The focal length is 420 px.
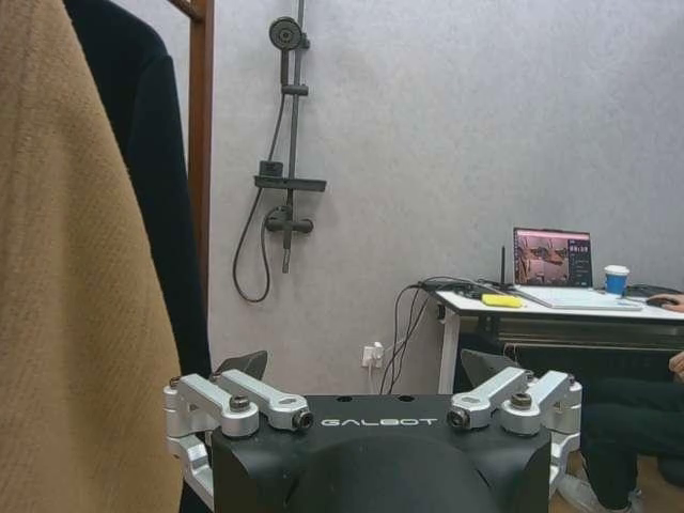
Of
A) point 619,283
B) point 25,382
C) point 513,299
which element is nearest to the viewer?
point 25,382

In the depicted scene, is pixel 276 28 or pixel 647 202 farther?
pixel 647 202

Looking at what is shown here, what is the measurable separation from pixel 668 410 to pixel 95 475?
1.422m

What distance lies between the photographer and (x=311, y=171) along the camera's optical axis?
1754 millimetres

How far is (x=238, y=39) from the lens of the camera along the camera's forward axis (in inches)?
65.70

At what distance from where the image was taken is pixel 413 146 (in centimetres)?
177.6

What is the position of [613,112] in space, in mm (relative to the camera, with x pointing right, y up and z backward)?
(1181, 652, -1831)

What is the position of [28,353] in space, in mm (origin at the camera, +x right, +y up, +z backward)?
(-207, -60, -274)

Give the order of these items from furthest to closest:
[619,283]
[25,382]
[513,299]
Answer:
[619,283] > [513,299] > [25,382]

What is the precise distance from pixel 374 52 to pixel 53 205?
5.497 ft

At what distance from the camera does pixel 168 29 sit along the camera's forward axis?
1638 mm

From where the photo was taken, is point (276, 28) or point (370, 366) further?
point (370, 366)

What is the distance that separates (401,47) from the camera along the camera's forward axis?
1724 millimetres

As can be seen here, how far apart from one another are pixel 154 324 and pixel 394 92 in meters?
1.627

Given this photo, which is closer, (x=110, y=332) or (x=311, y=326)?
(x=110, y=332)

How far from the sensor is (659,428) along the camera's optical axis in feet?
3.685

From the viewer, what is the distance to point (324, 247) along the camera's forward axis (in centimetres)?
179.5

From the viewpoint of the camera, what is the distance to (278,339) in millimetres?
1824

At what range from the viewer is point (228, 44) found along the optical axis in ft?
5.470

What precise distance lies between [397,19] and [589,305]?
1.326 metres

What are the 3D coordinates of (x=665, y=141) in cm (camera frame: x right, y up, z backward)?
(143.4, 53.6, -186.7)

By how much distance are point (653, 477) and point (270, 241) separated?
1.874 meters

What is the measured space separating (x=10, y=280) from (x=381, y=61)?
171.8 cm
